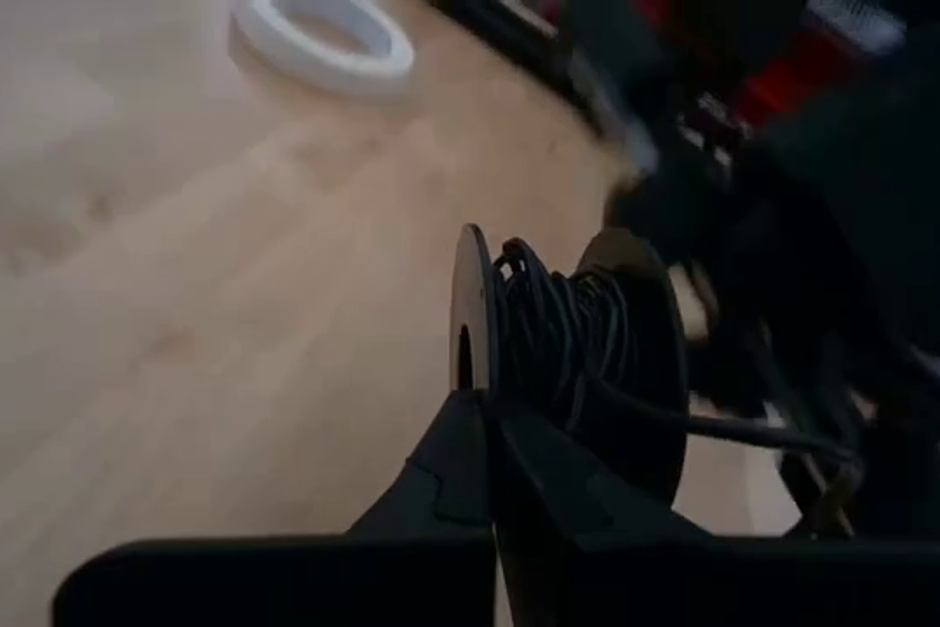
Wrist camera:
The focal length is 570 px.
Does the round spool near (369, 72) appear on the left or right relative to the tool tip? left
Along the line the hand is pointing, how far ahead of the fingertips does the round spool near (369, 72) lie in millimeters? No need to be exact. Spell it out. two hundred sixty-six millimetres
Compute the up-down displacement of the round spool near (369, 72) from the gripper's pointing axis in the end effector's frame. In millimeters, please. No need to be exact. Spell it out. up by seventy-nine millimetres
